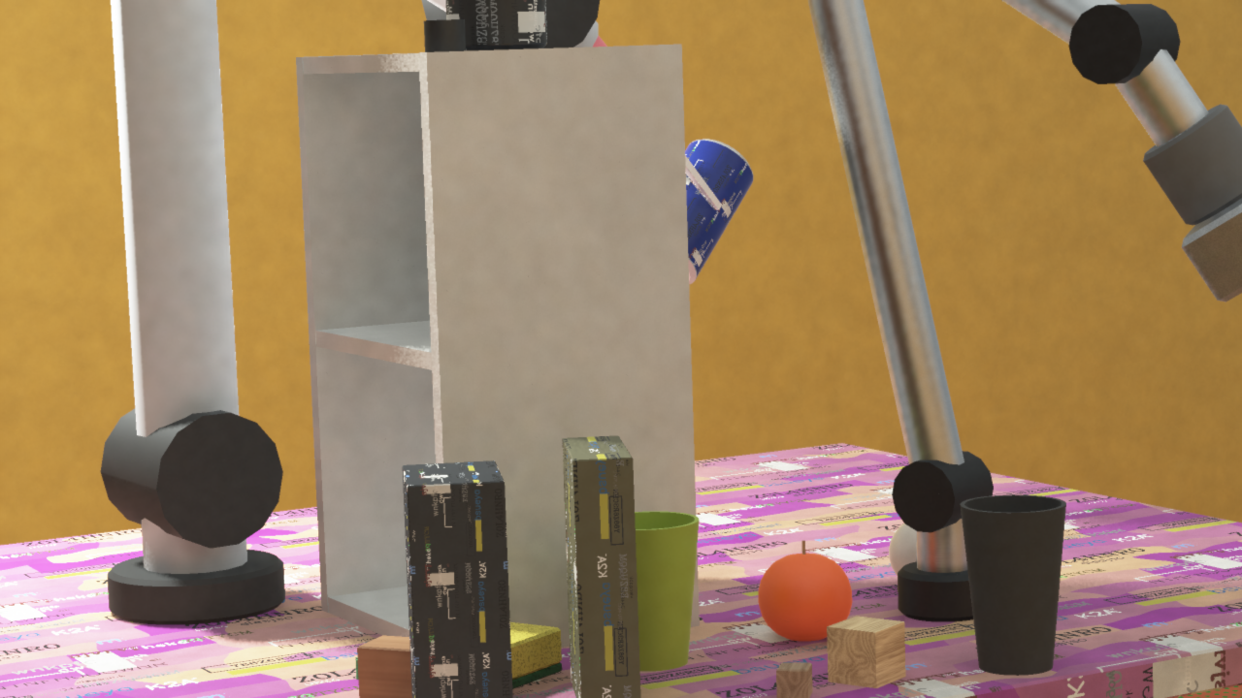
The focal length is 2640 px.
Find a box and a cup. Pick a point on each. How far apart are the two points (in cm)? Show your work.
Box: pixel (602, 567), depth ≈ 170.3 cm
Cup: pixel (1014, 579), depth ≈ 177.4 cm
Offset in the image plane ≈ 27.6 cm
Depth offset = 177.4 - 170.3 = 7.1 cm
Distance = √(offset in the image plane² + depth offset²) = √(27.6² + 7.1²) = 28.5 cm
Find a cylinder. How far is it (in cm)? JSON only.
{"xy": [444, 35], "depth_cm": 188.3}
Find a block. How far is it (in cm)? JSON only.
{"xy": [794, 680], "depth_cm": 173.8}
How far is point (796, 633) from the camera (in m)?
1.892
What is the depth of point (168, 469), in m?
2.020
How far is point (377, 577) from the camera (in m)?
2.084
